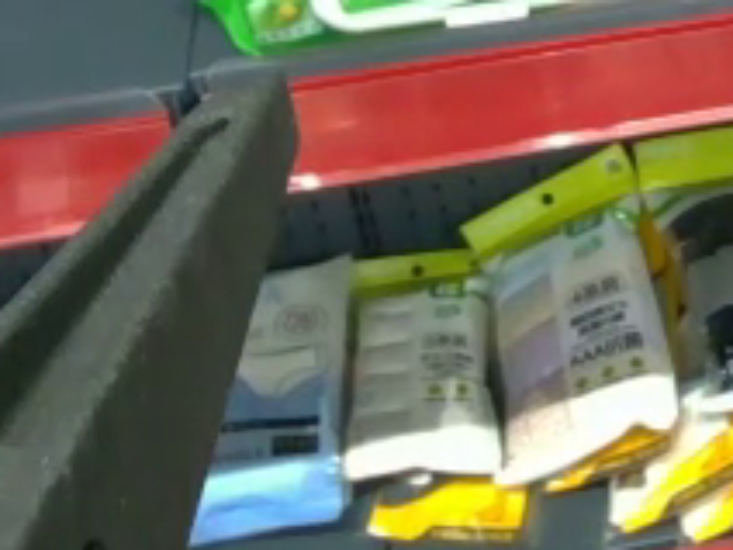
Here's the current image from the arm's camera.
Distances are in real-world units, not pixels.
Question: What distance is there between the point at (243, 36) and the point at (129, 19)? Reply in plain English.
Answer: That's roughly 6.0 centimetres.

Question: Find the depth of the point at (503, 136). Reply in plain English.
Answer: Around 42.8 centimetres.

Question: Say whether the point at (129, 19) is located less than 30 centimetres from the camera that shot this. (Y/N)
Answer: N

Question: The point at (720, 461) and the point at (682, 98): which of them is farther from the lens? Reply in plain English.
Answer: the point at (720, 461)

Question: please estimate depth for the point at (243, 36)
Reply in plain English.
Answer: That's 41.9 centimetres.

